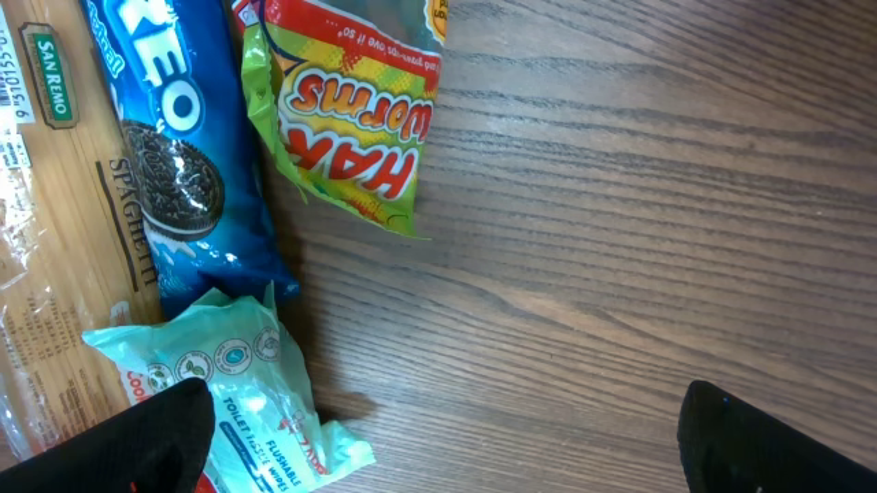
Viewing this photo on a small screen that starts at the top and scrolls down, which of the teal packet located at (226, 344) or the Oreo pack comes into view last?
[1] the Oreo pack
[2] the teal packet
[2]
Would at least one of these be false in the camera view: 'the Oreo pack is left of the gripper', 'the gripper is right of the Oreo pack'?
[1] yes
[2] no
[2]
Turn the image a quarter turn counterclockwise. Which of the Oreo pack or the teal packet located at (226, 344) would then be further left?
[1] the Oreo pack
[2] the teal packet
[1]
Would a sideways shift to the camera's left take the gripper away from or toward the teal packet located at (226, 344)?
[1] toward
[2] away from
[1]
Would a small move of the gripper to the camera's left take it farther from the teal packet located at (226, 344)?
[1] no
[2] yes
[1]
